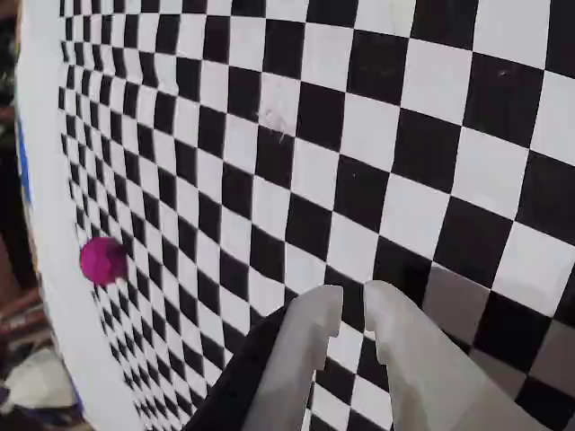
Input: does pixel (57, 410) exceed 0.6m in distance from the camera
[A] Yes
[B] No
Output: [A] Yes
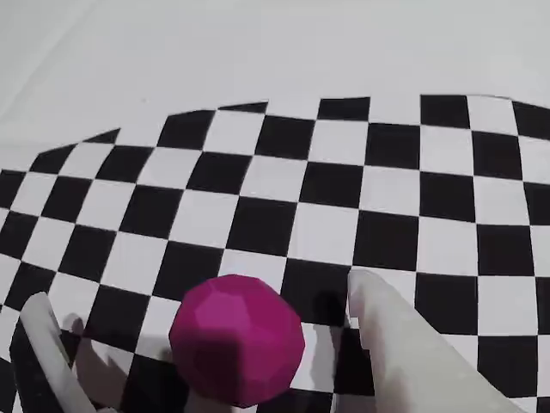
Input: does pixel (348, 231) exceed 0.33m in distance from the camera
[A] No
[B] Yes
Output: [A] No
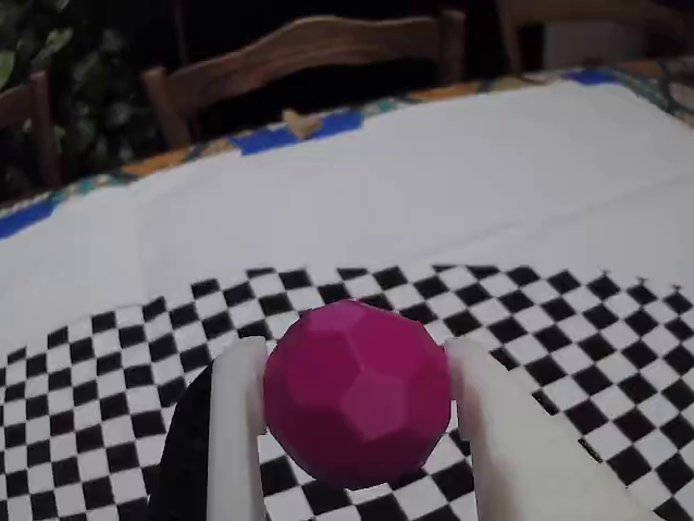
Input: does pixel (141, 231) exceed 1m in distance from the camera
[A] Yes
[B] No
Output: [B] No
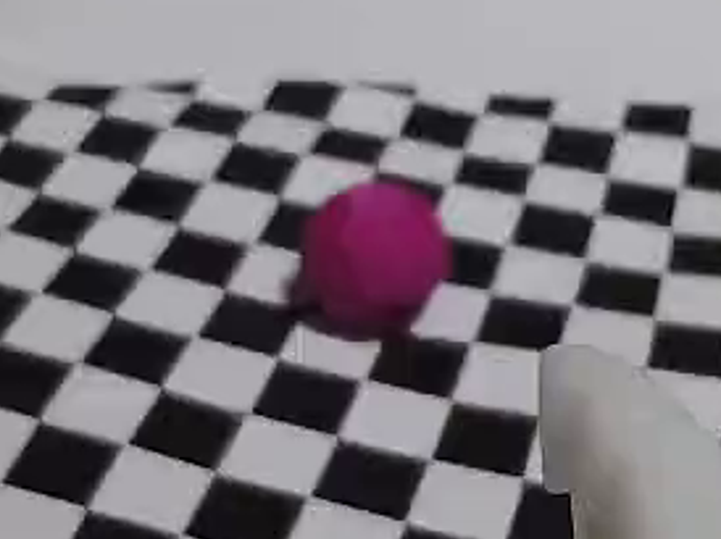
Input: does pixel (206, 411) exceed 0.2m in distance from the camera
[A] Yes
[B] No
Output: [A] Yes
